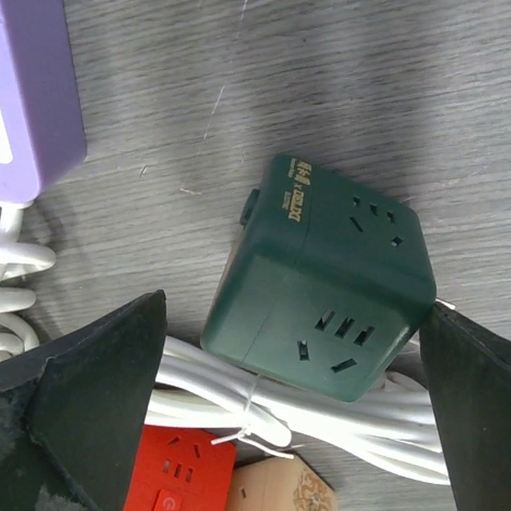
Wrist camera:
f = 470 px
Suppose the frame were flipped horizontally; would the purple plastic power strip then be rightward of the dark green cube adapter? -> yes
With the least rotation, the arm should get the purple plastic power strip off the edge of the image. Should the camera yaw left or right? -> right
